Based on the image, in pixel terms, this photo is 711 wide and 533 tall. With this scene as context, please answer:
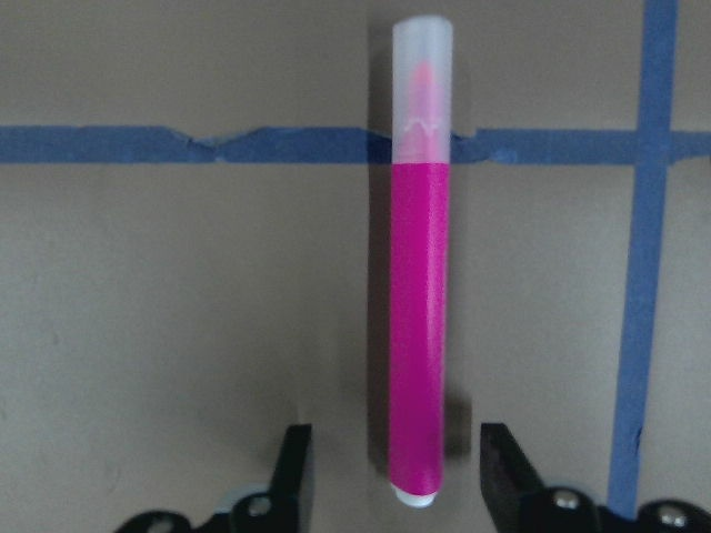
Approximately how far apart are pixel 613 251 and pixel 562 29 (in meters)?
0.065

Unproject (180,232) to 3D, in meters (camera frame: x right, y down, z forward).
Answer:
(-0.050, -0.010, 0.145)

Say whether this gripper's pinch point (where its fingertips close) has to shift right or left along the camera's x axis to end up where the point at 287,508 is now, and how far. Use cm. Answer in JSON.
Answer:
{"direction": "left", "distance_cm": 2.7}

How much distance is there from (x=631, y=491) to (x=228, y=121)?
168 millimetres

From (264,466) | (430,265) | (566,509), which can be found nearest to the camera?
(566,509)

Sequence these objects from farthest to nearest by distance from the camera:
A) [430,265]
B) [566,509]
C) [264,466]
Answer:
[264,466], [430,265], [566,509]

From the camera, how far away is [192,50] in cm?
13.8

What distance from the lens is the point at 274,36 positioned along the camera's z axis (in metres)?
0.139

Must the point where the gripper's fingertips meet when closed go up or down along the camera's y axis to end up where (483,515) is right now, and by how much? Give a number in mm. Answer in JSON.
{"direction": "down", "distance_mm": 22}

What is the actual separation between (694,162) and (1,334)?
206mm

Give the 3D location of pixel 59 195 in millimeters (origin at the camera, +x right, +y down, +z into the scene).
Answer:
(-82, -19, 142)

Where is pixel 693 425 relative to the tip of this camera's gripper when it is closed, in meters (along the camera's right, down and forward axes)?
(0.095, -0.007, 0.003)

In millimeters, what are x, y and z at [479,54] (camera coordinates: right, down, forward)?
(33, -58, 142)

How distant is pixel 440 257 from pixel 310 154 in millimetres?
46

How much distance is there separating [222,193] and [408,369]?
2.79 inches

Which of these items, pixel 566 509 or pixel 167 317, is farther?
pixel 167 317

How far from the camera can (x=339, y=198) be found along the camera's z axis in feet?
0.480

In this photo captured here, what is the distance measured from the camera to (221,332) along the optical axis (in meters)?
0.150

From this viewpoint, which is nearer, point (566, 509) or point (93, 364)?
point (566, 509)

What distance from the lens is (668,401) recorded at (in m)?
0.161

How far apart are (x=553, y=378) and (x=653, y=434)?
39 millimetres

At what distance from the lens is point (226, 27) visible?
0.138 metres

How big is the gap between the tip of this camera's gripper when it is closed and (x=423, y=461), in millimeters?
17

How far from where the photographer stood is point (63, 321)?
14.7 cm

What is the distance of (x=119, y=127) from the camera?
0.460 ft

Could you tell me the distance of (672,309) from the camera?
0.157 metres

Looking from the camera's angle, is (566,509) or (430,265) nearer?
(566,509)
